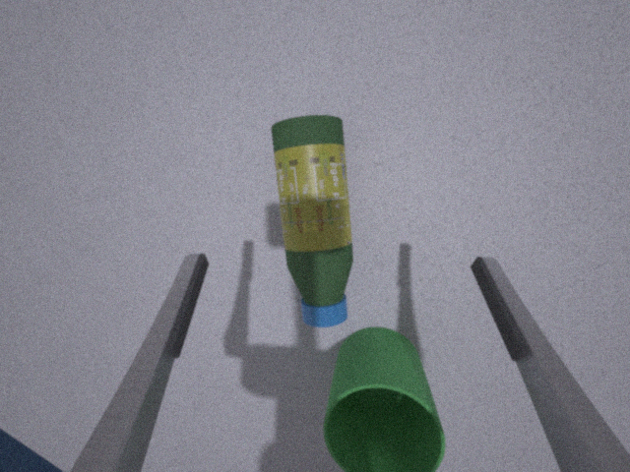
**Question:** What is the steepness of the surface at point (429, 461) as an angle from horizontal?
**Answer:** Around 90°

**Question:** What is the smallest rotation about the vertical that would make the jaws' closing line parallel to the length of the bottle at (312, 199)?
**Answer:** Around 84°

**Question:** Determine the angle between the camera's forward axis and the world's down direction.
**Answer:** Around 14°

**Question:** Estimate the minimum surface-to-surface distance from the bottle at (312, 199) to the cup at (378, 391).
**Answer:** Around 20 millimetres

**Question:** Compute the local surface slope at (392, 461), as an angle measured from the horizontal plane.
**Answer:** Around 90°

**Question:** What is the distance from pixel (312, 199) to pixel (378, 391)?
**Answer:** Around 152 millimetres

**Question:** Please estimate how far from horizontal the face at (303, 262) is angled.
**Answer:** Around 16°

